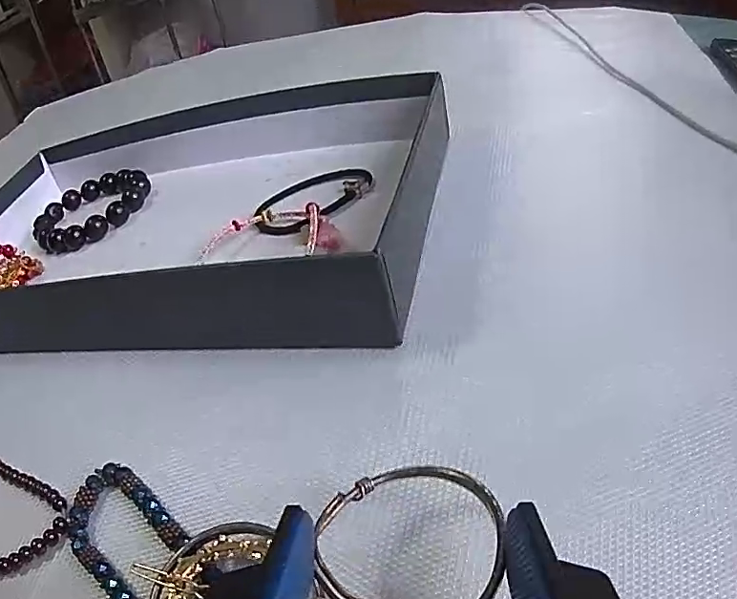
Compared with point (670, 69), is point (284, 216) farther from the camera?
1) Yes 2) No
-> 2)
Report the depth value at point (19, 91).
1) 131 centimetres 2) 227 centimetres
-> 2)
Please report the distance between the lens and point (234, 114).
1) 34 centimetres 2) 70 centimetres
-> 1)
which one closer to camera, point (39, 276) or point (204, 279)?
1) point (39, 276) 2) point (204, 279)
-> 2)
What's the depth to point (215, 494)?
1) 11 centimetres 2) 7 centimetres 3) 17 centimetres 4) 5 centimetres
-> 3)
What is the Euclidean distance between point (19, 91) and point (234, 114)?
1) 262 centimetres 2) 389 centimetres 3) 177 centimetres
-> 1)
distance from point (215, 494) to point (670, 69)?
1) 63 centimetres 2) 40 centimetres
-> 2)
